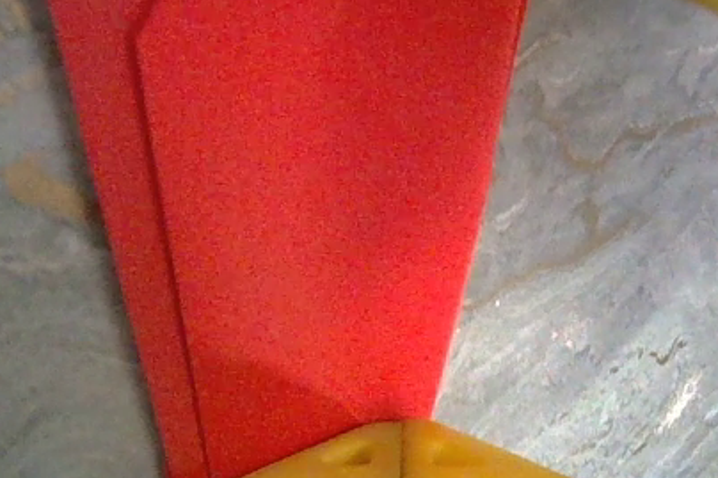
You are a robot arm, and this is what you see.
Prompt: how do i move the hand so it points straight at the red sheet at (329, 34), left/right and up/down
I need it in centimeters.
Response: 0.7 centimeters left, 5.6 centimeters up

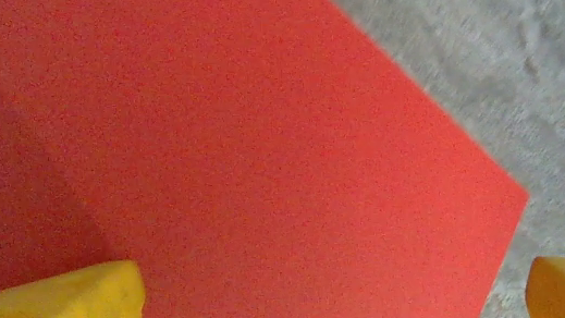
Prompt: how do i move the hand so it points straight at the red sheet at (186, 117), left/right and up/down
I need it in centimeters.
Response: 3.4 centimeters left, 3.0 centimeters up

